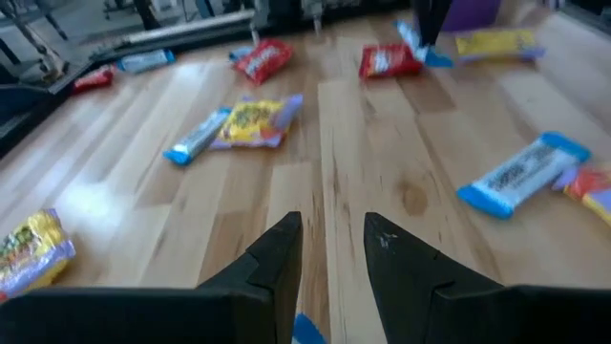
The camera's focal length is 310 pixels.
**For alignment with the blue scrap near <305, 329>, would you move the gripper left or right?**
left

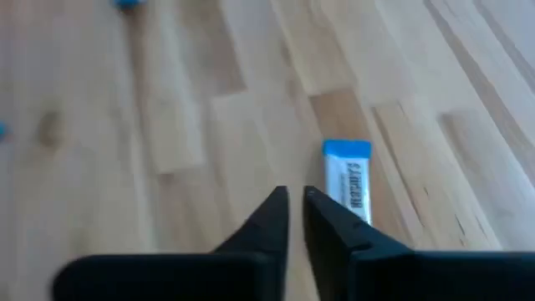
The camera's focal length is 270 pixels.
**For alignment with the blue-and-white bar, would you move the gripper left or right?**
right

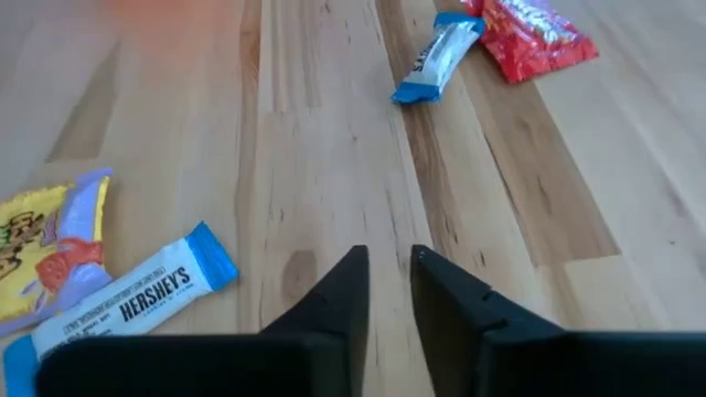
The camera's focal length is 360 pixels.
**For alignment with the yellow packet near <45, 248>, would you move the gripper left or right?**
left

